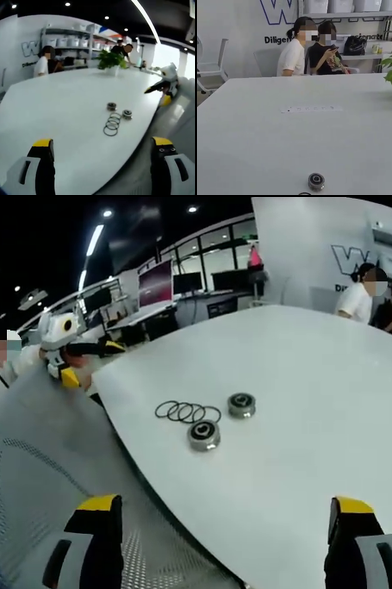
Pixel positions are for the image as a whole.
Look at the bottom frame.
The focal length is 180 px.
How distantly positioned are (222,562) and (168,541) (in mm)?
61

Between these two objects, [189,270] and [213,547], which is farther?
[189,270]

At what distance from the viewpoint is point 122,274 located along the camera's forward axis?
4028 millimetres

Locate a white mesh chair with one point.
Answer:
(25,475)

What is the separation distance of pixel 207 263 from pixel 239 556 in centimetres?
448.5

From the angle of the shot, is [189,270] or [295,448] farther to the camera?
[189,270]

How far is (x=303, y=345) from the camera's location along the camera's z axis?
1.416ft

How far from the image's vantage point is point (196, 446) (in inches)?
8.60

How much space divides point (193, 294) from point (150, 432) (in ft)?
8.836

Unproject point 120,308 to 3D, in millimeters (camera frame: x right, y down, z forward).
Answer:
(-1868, -2022, 3770)

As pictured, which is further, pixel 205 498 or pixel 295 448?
pixel 295 448

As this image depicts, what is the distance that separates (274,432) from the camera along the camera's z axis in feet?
0.719

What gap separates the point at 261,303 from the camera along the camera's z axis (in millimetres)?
1842

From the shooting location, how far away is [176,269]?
4.005 metres

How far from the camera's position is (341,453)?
0.529 feet

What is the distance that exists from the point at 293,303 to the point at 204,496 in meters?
2.427

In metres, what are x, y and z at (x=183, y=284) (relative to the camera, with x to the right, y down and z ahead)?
(-0.253, -1.643, 2.409)

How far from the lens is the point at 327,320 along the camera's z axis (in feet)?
2.164
